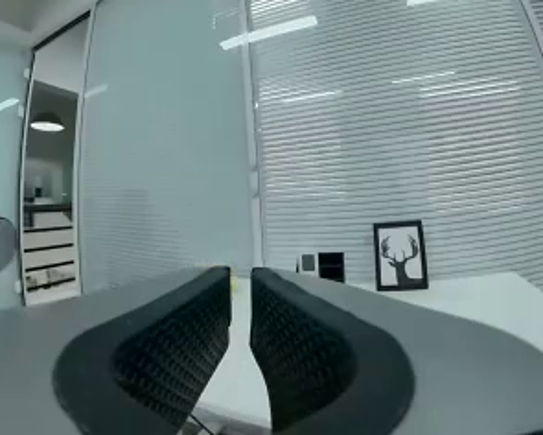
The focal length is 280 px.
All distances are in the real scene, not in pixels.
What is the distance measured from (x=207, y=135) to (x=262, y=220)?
1.361 feet

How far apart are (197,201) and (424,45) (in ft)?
3.453

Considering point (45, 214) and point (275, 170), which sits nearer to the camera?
point (275, 170)

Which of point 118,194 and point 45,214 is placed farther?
point 45,214

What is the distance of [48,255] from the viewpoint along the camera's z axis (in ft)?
6.577

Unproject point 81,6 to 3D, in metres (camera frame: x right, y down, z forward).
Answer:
(-1.377, -1.448, 1.331)

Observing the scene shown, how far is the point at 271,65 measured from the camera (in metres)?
0.971

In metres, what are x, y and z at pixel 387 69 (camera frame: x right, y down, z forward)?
(0.420, -0.489, 0.843)

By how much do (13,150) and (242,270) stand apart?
2.181 m

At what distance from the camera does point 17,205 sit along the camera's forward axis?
70.14 inches

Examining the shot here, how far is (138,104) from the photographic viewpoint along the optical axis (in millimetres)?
1199

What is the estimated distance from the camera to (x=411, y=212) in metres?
0.892

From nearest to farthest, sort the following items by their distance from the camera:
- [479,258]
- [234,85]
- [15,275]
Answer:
1. [479,258]
2. [234,85]
3. [15,275]

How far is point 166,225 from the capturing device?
120.0 cm

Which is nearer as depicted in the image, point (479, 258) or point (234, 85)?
point (479, 258)

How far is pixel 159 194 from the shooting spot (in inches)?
47.20

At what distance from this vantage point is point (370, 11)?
82.2 centimetres

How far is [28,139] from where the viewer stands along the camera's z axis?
177.6 centimetres

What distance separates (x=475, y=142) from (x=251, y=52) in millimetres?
897

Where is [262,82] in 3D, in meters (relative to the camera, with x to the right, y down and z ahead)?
(-0.029, -0.522, 0.991)

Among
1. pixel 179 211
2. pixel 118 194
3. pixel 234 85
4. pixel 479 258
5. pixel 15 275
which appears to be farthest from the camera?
pixel 15 275

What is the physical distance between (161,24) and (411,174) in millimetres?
1347

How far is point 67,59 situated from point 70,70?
0.457ft
